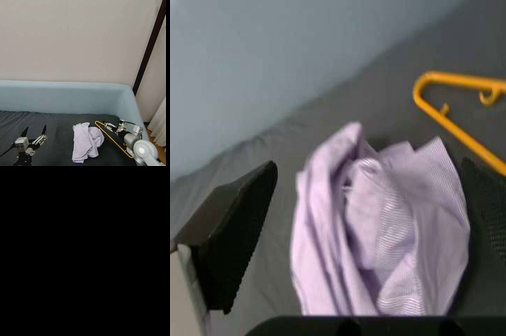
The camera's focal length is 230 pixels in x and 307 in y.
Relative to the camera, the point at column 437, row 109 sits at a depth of 36.0 centimeters.
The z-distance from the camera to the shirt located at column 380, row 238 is 24.7 centimeters.
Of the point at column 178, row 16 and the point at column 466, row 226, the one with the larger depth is the point at column 178, row 16.
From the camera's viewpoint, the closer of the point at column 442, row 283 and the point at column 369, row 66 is the point at column 442, row 283.
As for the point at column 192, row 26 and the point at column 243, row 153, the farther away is the point at column 243, row 153.
